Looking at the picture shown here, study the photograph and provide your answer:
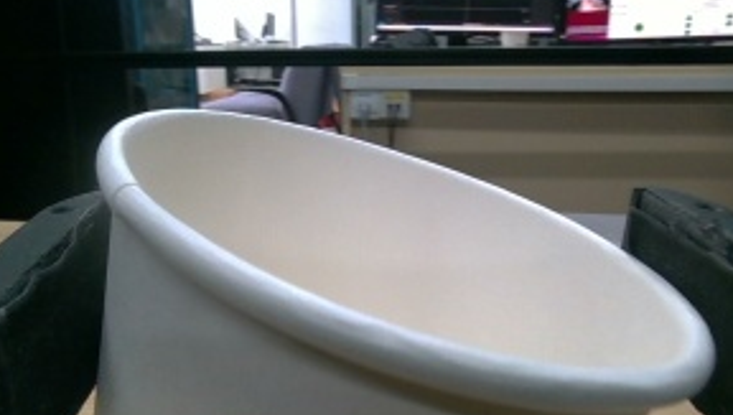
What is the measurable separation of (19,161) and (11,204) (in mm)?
127

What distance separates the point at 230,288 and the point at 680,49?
136.1cm

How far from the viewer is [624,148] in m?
1.59

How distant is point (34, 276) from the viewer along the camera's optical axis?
0.06 meters

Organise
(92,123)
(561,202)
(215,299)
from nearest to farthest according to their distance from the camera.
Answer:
(215,299), (92,123), (561,202)

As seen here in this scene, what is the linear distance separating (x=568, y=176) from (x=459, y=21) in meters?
0.64

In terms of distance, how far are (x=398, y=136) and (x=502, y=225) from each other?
1.53 metres

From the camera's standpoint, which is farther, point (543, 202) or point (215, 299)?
point (543, 202)

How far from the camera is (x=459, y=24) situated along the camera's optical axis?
186.2 centimetres

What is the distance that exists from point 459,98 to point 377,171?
1.52 meters

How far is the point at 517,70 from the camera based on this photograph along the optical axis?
5.026ft

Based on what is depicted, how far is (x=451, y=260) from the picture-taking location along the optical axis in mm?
121

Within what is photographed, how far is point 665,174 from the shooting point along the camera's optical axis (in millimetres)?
1607

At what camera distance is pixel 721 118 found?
1.54 meters

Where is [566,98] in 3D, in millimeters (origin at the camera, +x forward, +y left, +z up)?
(1567, -552, 306)

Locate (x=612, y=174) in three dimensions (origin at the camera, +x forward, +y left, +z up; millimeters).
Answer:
(1620, -694, 96)

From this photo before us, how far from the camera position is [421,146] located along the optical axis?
1.64 m

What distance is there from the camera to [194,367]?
0.184ft

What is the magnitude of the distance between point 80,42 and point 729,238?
5.323ft

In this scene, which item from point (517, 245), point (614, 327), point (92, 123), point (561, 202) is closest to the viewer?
point (614, 327)

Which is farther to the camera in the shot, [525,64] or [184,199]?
[525,64]

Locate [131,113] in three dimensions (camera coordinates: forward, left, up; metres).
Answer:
(1.488, 0.657, 0.263)
